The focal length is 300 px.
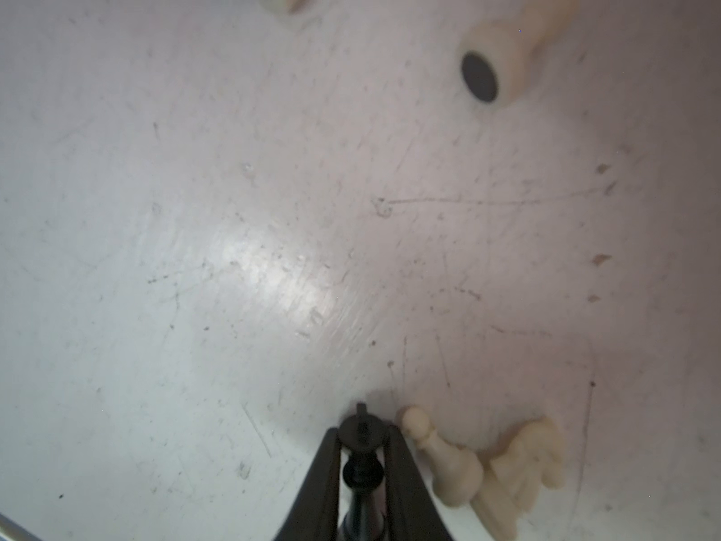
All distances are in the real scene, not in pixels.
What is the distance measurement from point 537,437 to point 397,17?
0.367 ft

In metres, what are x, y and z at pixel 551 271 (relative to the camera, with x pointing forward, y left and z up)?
(0.079, -0.050, 0.000)

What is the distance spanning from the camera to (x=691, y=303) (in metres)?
0.075

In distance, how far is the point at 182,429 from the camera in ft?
0.373

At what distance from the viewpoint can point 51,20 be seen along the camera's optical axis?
0.084 m

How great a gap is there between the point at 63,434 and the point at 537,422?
17.8 cm

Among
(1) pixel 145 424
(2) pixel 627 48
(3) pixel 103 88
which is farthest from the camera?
(1) pixel 145 424

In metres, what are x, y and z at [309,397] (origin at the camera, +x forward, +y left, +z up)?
(0.101, 0.017, -0.039)

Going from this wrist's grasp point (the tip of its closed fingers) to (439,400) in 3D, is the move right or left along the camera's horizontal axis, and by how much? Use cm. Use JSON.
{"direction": "right", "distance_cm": 2.2}

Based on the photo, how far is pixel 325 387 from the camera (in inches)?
3.90

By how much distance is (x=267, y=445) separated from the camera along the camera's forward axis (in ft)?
0.358

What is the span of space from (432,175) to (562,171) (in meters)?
0.031

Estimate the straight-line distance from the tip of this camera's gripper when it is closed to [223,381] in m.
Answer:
0.052

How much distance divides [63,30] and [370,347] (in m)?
0.120

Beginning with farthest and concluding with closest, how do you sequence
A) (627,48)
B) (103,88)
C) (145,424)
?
(145,424) → (103,88) → (627,48)

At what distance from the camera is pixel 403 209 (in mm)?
81

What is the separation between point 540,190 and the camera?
75 millimetres

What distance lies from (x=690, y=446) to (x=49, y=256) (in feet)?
0.676

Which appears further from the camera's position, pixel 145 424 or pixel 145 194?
pixel 145 424

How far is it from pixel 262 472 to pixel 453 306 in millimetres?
90

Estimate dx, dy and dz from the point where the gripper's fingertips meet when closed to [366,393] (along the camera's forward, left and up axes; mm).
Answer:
(2, 0, 14)

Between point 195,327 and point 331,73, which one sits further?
point 195,327

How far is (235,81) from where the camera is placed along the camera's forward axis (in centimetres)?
8.0

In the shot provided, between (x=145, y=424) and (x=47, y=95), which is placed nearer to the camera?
(x=47, y=95)

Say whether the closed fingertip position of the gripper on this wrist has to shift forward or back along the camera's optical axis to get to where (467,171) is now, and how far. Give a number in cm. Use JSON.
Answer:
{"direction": "back", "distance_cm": 1.9}

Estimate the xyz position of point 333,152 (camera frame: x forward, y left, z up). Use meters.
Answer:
(0.081, 0.007, 0.029)

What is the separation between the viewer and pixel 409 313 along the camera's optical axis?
8.8 centimetres
